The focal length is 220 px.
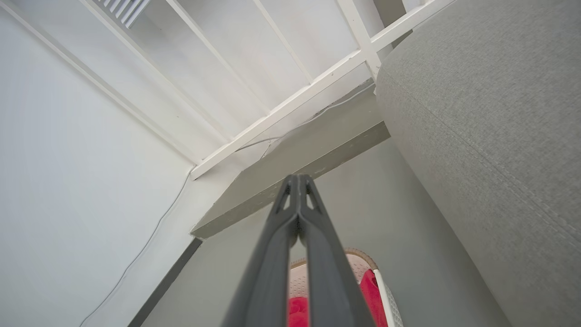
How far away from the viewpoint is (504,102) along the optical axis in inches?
7.80

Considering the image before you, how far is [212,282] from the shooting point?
0.81m

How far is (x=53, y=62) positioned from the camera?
68.4cm

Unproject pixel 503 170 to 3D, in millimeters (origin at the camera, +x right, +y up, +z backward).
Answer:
(176, -7, -181)

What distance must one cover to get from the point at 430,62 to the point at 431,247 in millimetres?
360

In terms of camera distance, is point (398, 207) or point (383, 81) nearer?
point (383, 81)

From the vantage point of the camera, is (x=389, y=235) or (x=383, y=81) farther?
(x=389, y=235)

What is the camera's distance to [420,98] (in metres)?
0.30

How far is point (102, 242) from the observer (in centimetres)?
81.3

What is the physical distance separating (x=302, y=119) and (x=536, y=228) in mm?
961

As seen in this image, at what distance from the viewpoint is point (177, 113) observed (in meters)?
0.93

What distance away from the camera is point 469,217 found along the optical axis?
0.22 meters

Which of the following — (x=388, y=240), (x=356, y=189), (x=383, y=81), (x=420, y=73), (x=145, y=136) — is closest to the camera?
(x=420, y=73)

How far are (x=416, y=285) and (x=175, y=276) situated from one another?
992mm

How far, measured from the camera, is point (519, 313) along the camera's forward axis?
19.6 centimetres

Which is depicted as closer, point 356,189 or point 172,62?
point 356,189

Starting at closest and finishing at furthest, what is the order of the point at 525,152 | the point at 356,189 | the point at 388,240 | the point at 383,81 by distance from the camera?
the point at 525,152
the point at 383,81
the point at 388,240
the point at 356,189

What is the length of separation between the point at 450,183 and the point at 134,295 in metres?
1.19

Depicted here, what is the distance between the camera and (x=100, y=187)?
2.613 ft

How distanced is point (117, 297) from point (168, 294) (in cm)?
19.1

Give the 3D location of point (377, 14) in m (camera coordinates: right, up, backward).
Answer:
(0.344, 0.596, -0.881)

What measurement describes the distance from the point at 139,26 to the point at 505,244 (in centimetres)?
114.5

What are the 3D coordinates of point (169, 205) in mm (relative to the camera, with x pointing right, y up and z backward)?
(-528, -184, -947)
